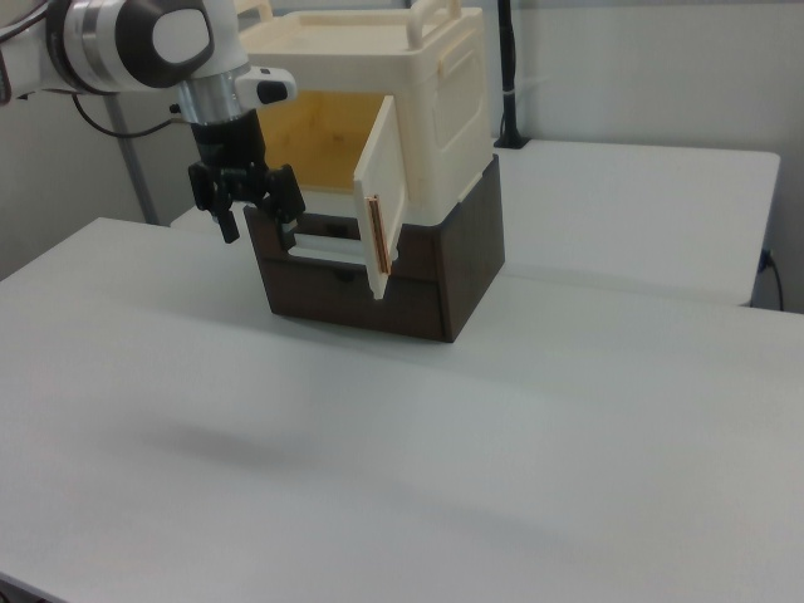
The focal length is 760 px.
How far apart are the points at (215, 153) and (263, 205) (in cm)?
7.8
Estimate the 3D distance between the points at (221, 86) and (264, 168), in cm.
11.0
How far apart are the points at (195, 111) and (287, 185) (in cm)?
12.7
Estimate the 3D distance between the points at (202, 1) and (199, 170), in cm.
21.5
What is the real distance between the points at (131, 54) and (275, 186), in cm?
21.6
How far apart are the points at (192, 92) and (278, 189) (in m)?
0.136
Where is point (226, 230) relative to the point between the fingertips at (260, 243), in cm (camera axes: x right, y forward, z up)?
-4.4, 0.8, 1.6
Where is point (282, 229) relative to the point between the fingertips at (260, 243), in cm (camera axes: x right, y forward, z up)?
3.3, -4.4, 1.3
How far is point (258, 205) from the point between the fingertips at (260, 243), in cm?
7.1
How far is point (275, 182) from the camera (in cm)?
85.8
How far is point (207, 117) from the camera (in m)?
0.818
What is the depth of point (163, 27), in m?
0.708
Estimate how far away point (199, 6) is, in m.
0.741
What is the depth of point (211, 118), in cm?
81.9
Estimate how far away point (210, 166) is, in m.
0.860
